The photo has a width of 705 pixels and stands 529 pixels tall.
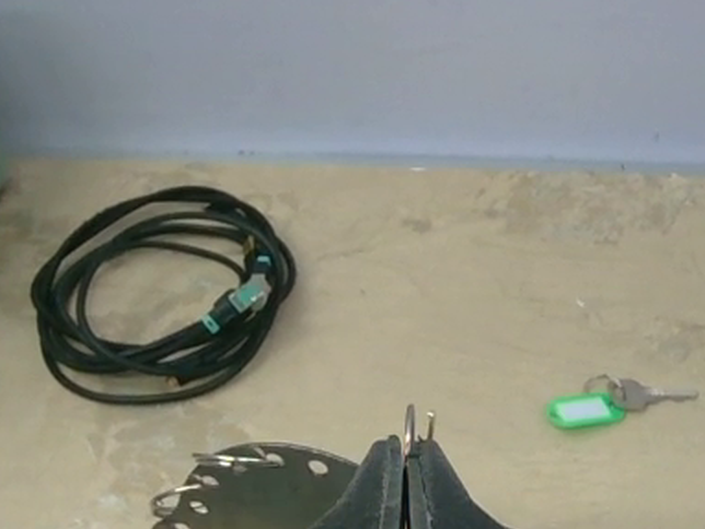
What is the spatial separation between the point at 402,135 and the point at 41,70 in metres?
0.301

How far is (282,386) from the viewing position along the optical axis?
19.48 inches

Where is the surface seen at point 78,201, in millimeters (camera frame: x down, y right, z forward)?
(-48, -213, 647)

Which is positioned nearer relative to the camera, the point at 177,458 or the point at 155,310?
the point at 177,458

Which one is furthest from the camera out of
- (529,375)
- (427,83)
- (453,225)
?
(427,83)

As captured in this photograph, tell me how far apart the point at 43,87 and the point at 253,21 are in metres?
0.198

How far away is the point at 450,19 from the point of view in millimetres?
594

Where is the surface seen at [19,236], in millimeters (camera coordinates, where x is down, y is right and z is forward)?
(-20, -249, 622)

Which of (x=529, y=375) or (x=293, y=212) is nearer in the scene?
(x=529, y=375)

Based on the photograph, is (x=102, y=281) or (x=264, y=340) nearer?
(x=264, y=340)

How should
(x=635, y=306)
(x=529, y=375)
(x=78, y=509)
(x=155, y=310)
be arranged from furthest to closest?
(x=155, y=310) > (x=635, y=306) > (x=529, y=375) > (x=78, y=509)

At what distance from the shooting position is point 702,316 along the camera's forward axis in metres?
0.504

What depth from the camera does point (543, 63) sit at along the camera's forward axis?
60.6cm

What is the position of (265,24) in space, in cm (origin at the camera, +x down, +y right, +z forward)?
(-18.1, -6.4, 62.2)

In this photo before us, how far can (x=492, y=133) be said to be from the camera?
0.654 m

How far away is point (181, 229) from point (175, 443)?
18.4cm

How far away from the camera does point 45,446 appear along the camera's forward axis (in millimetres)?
480

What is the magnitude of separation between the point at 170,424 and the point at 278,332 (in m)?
0.091

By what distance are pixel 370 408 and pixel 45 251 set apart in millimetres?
286

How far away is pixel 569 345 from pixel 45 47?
474mm

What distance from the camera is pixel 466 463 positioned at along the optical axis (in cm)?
44.2

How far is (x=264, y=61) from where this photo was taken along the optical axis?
2.112ft

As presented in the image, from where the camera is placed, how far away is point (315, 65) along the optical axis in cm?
63.8
